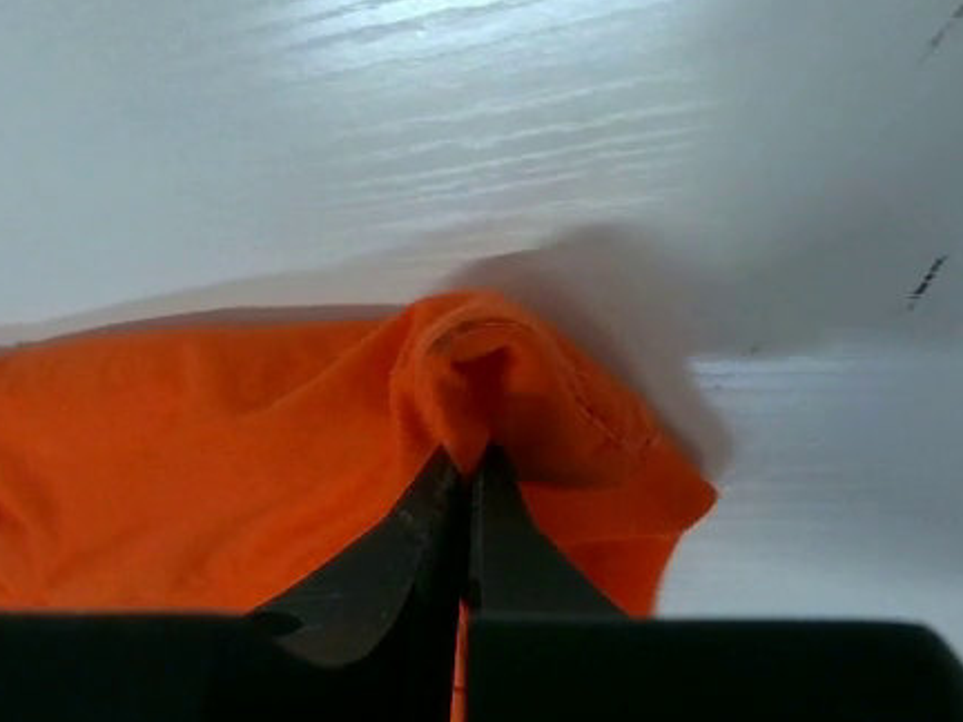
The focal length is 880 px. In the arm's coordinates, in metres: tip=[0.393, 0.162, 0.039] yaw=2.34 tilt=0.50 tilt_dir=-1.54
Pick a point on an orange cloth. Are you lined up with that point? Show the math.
Orange cloth: pixel (157, 466)
Going straight down, the gripper lands at: (521, 393)
Offset right in the picture ≈ -0.083 m
Offset up in the picture ≈ -0.031 m
Picture right, in the arm's axes = (cos(yaw), sin(yaw)) = (cos(2.34), sin(2.34)) = (-0.696, 0.718)
Picture up, in the arm's axes = (-sin(yaw), cos(yaw)) = (-0.718, -0.696)
Move = offset right × picture right + offset up × picture up = -0.083 × (-0.696, 0.718) + (-0.031) × (-0.718, -0.696) = (0.080, -0.038) m
Target = tip + move = (0.393, 0.162) + (0.080, -0.038) = (0.473, 0.124) m
Distance to move = √(0.080² + (-0.038)²) = 0.089 m
Lined up (within 0.02 m)? 0.089 ≥ 0.02, so no
